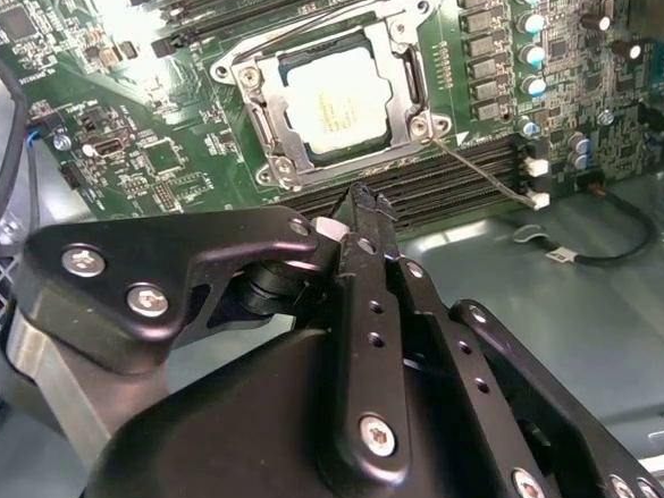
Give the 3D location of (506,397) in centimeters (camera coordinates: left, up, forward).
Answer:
(-4.0, -3.4, 10.3)

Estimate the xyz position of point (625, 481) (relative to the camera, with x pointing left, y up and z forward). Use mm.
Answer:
(-53, -42, 81)

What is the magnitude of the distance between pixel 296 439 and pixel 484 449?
29 millimetres

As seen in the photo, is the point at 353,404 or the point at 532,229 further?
the point at 532,229

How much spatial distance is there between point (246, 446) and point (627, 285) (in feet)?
0.649

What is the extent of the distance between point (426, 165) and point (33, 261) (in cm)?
19.8

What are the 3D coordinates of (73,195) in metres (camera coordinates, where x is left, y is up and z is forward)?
(0.145, 0.030, 0.249)

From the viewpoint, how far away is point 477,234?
0.841 feet

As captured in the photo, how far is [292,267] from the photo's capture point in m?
0.107

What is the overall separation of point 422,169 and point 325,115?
0.061 metres

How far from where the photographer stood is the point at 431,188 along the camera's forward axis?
0.793 feet

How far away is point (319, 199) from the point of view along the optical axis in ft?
0.795

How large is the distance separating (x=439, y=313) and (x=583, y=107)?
6.97 inches

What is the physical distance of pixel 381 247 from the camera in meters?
0.126

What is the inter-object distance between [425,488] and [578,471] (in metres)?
0.037

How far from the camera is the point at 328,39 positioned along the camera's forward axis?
194mm

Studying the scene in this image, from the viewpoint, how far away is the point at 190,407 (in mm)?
61

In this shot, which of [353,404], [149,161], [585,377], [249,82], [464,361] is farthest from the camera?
[149,161]

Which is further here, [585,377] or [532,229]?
[532,229]

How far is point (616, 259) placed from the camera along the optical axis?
20.7 centimetres

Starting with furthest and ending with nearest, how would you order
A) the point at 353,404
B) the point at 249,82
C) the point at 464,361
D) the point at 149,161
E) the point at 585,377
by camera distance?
the point at 149,161, the point at 249,82, the point at 585,377, the point at 464,361, the point at 353,404

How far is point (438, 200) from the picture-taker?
0.246 m
